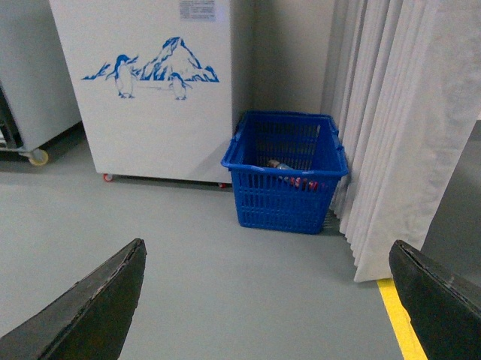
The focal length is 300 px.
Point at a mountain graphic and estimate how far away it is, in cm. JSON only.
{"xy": [174, 59], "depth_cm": 82.6}
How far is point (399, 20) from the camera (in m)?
0.55
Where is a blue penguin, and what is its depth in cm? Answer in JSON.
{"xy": [122, 73], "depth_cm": 86.6}
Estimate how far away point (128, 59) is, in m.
0.84
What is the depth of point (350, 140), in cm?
80.9
